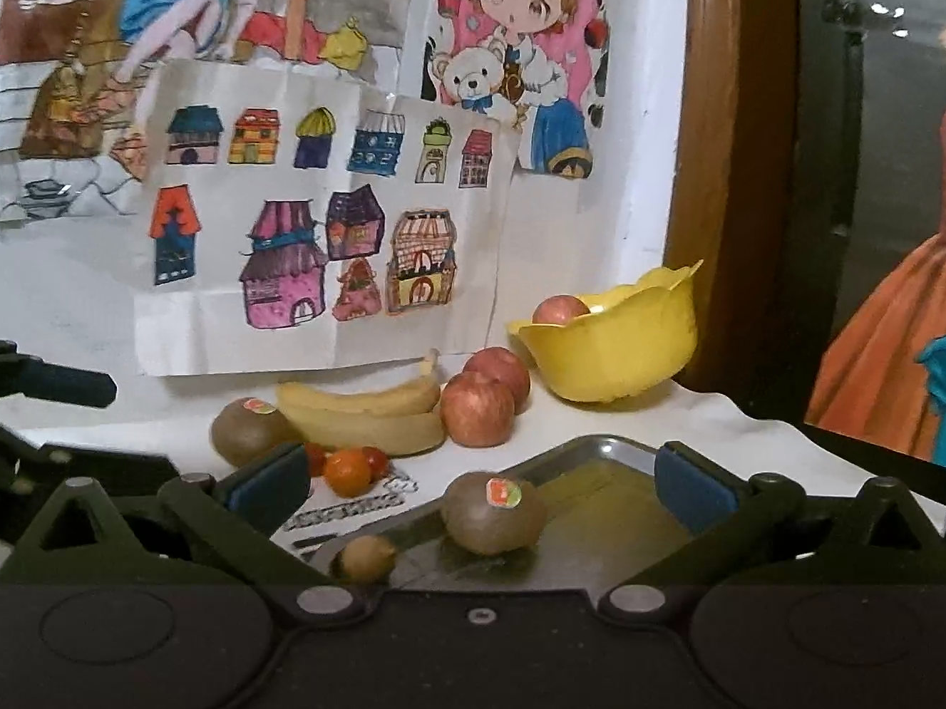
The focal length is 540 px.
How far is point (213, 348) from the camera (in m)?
0.42
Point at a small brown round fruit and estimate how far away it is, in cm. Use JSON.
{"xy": [368, 560], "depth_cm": 26.9}
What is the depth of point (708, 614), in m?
0.05
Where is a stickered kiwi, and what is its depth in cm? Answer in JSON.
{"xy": [495, 511], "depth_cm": 30.3}
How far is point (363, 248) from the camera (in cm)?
49.1
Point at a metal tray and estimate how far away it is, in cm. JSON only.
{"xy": [619, 546], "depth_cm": 33.0}
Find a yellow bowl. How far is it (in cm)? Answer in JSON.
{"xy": [619, 347], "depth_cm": 48.6}
